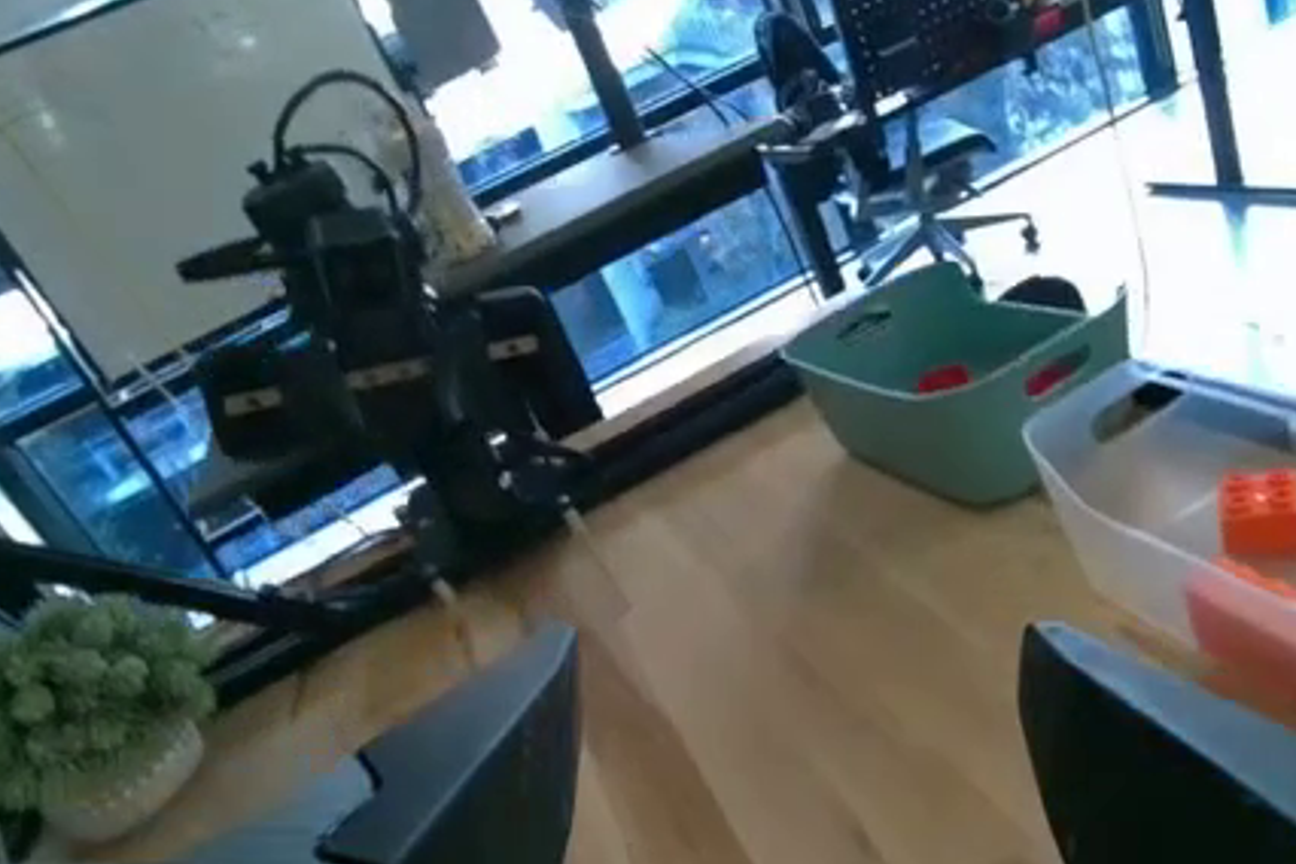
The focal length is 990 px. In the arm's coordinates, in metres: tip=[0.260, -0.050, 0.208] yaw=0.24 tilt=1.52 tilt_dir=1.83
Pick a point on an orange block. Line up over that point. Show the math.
Orange block: pixel (1264, 497)
Going straight down, the gripper lands: below the picture
Error right in the picture: about 0.161 m
Error up in the picture: about 0.289 m
Picture right, in the arm's axes = (cos(yaw), sin(yaw)) = (cos(0.24), sin(0.24)) = (0.971, 0.238)
Picture up, in the arm's axes = (-sin(yaw), cos(yaw)) = (-0.238, 0.971)
Move = error right * picture right + error up * picture up = 0.161 * (0.971, 0.238) + 0.289 * (-0.238, 0.971) = (0.088, 0.319) m
Target = tip + move = (0.260, -0.050) + (0.088, 0.319) = (0.348, 0.269) m
Distance to move = sqrt(0.088^2 + 0.319^2) = 0.331 m
Lined up before the move (within 0.02 m)? 0.331 >= 0.02, so no
